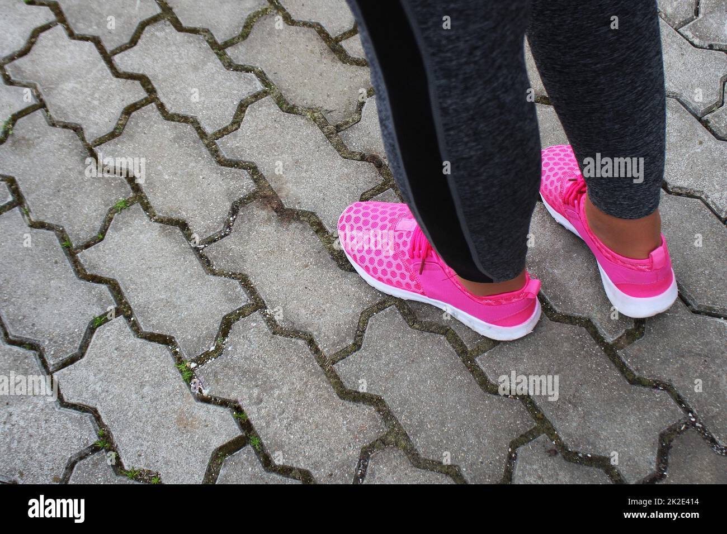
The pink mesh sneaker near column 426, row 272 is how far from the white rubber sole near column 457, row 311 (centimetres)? 5.7 centimeters.
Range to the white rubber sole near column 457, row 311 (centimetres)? 94.4 centimeters.
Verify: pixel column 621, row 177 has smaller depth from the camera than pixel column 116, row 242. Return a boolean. True
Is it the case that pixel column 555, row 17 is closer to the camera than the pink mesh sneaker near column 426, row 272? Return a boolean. True
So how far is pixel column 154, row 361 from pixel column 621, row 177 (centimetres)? 54.1 centimeters.
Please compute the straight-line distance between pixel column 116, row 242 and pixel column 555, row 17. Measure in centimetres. 58.9 centimeters.
